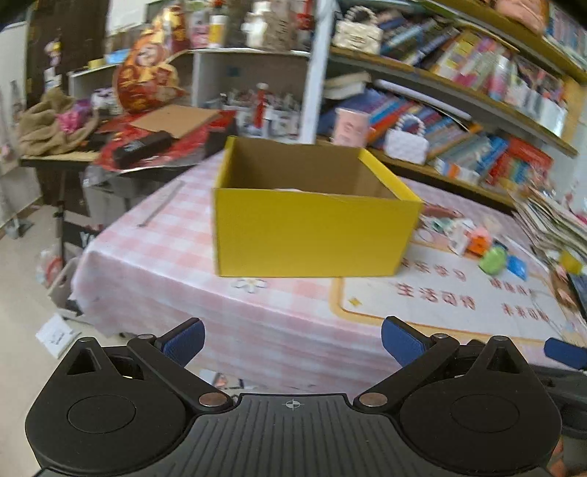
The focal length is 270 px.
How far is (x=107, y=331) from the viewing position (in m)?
0.448

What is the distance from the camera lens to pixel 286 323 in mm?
311

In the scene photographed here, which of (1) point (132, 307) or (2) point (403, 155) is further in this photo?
(2) point (403, 155)

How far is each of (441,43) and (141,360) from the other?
0.975 meters

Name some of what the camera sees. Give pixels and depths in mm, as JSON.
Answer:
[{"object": "pink-and-white checked tablecloth", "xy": [161, 253], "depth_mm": 357}, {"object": "pink cylindrical tin", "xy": [350, 127], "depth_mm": 622}, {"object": "brown cardboard sheet", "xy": [176, 119], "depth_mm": 729}, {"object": "box rise crowded wooden bookshelves", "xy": [459, 95], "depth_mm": 668}, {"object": "white quilted handbag", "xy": [407, 141], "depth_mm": 727}]

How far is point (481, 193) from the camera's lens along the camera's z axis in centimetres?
73.9

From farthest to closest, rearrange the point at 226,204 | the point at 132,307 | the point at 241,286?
the point at 132,307, the point at 241,286, the point at 226,204

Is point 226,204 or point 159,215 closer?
point 226,204

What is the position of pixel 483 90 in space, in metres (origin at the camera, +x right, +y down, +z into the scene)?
(0.606, -0.525, 0.601)

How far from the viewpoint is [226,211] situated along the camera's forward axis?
0.923ft

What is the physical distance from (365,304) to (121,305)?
39.1 centimetres

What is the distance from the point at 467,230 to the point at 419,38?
2.008 ft

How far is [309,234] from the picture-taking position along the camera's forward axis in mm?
314

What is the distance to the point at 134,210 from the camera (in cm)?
43.4

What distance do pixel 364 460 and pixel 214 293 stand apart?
0.971 ft

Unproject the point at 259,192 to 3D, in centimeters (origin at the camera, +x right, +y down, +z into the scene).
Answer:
(-3.5, -6.2, 27.3)

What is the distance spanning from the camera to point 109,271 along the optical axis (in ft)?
1.151

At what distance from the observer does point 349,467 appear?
3.9cm
